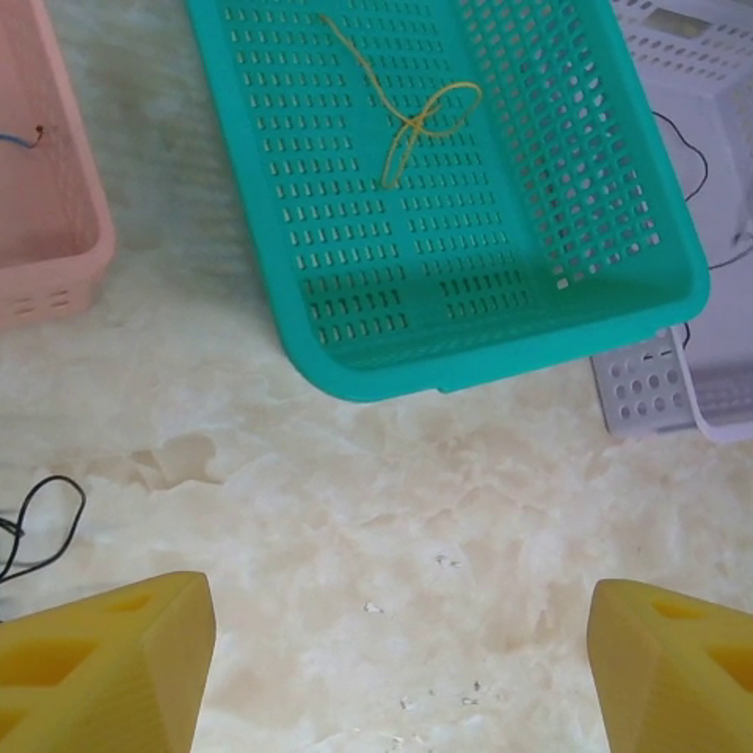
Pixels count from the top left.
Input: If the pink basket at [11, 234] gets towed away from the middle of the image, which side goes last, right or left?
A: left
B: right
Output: B
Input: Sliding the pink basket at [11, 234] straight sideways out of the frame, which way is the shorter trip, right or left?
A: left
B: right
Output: A
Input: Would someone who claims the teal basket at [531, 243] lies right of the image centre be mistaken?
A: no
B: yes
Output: A
